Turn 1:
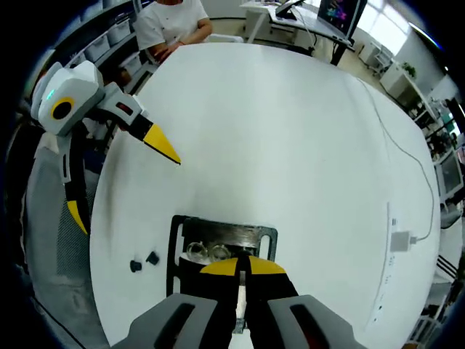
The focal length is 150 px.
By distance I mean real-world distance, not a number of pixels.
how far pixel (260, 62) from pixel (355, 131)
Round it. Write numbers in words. twenty-eight centimetres
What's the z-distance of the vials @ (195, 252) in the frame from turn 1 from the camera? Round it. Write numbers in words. fourteen centimetres
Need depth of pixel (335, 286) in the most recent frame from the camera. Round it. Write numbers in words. seventeen centimetres
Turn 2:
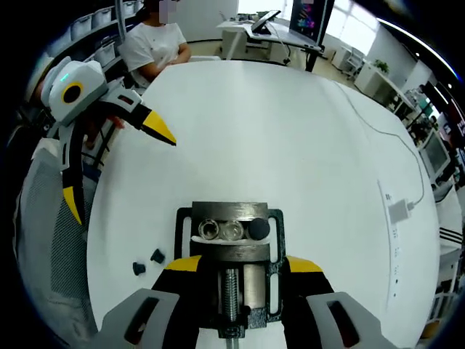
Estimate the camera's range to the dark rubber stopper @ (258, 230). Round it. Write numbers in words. thirteen centimetres
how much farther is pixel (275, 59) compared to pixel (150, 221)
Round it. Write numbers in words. one hundred eighty-eight centimetres
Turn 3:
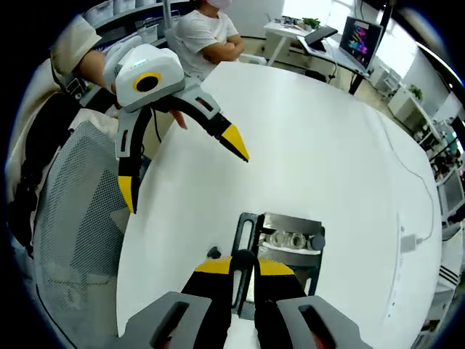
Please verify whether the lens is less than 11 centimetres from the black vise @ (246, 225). nope
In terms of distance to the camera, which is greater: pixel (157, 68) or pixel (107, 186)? pixel (107, 186)
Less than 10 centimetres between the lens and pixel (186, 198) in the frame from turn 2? nope
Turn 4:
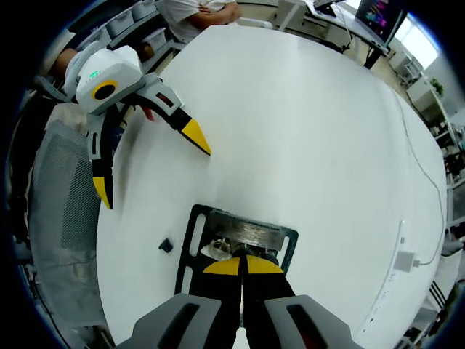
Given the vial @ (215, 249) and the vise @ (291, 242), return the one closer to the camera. the vial
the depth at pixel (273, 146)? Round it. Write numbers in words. twenty centimetres
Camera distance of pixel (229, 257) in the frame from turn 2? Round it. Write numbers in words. thirteen centimetres
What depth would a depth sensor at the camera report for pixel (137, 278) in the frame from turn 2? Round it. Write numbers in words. fifteen centimetres
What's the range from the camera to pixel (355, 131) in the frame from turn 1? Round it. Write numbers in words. twenty-five centimetres
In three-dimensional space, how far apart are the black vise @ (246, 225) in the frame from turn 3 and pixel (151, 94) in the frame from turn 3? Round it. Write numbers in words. twenty-one centimetres
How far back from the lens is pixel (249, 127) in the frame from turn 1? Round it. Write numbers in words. twenty-three centimetres
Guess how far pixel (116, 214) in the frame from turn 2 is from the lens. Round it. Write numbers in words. eighteen centimetres
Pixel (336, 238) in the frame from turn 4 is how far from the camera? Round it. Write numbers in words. eighteen centimetres
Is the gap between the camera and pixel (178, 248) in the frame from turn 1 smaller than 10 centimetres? nope
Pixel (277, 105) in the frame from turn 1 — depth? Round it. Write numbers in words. twenty-five centimetres
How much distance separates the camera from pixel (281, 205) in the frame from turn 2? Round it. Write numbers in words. twenty-one centimetres
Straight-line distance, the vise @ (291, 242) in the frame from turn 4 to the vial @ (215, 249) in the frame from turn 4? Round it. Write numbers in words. ten centimetres
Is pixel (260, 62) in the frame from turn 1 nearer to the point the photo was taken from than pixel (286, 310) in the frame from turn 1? nope
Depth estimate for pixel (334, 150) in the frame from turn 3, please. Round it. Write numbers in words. twenty-eight centimetres
